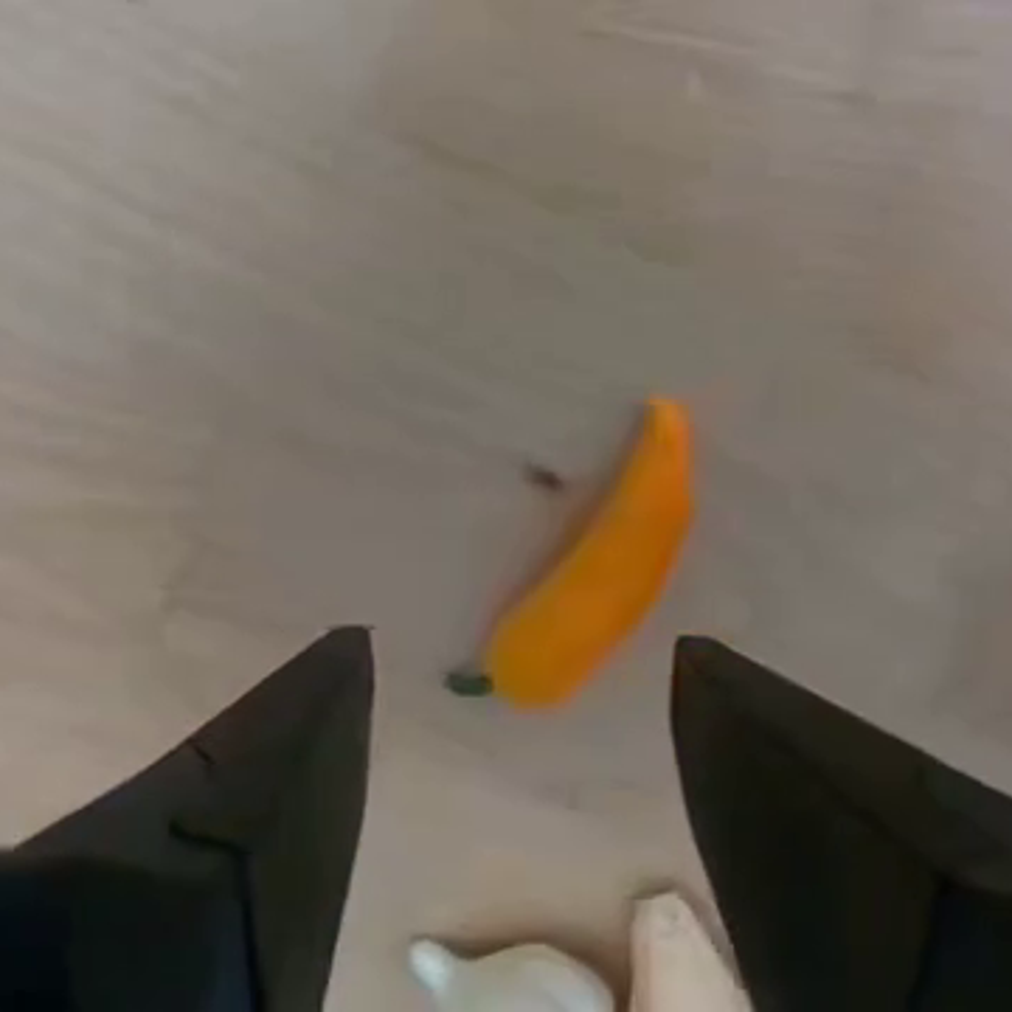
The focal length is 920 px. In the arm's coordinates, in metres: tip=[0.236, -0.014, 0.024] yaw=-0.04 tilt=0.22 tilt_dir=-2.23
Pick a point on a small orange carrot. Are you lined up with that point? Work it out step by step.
Small orange carrot: at (597, 588)
Where the gripper would land: (542, 528)
Error right in the image ≈ 0.008 m
Error up in the image ≈ -0.004 m
Image right, in the arm's axes = (cos(yaw), sin(yaw)) = (cos(-0.04), sin(-0.04)) = (0.999, -0.040)
Image up, in the arm's axes = (-sin(yaw), cos(yaw)) = (0.040, 0.999)
Move = error right × image right + error up × image up = 0.008 × (0.999, -0.040) + (-0.004) × (0.040, 0.999) = (0.008, -0.004) m
Target = tip + move = (0.236, -0.014) + (0.008, -0.004) = (0.244, -0.018) m
Length of the move = √(0.008² + (-0.004)²) = 0.009 m
Lined up (within 0.02 m)? 0.009 < 0.02, so yes
